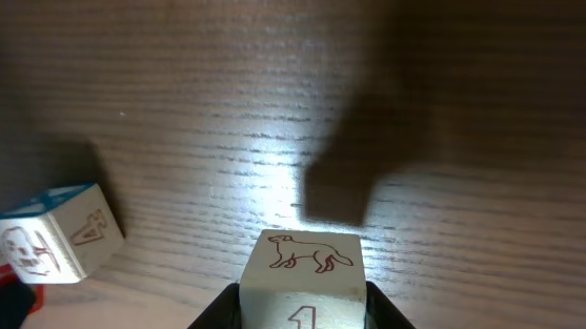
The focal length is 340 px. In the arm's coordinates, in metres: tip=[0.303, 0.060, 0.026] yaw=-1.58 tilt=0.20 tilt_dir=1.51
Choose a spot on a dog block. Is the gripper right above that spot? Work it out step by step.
Dog block: pixel (303, 279)
Going straight down, the gripper lands at: (296, 312)
Offset right in the picture ≈ 0.002 m
Offset up in the picture ≈ 0.014 m
Picture right, in the arm's axes = (cos(yaw), sin(yaw)) = (cos(-1.58), sin(-1.58)) = (-0.009, -1.000)
Picture up, in the arm's axes = (-sin(yaw), cos(yaw)) = (1.000, -0.009)
Move = offset right × picture right + offset up × picture up = 0.002 × (-0.009, -1.000) + 0.014 × (1.000, -0.009) = (0.014, -0.002) m
Goal = tip + move = (0.303, 0.060) + (0.014, -0.002) = (0.317, 0.058) m
Distance to move = √(0.014² + (-0.002)²) = 0.014 m
Lined up (within 0.02 m)? 0.014 < 0.02, so yes
